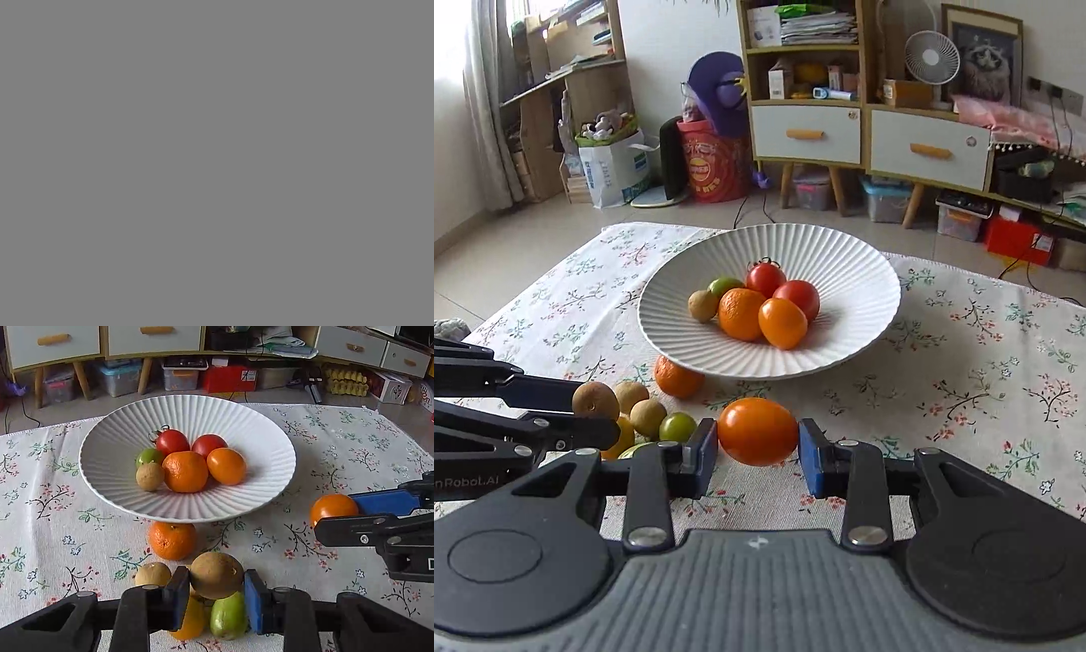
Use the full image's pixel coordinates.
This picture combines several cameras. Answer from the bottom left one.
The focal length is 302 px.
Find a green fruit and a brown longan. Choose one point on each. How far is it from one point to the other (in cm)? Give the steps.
Green fruit: at (228, 615), depth ≈ 18.8 cm
Brown longan: at (217, 576), depth ≈ 15.1 cm
Difference in the image plane ≈ 3.6 cm
Depth difference = 18.8 − 15.1 = 3.7 cm
Total distance = √(difference in the image plane² + depth difference²) = √(3.6² + 3.7²) = 5.2 cm
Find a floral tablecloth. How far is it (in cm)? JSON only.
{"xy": [2, 512], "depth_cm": 25.1}
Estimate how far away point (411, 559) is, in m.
0.105
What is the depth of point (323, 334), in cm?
114.8
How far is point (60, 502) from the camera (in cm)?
26.9
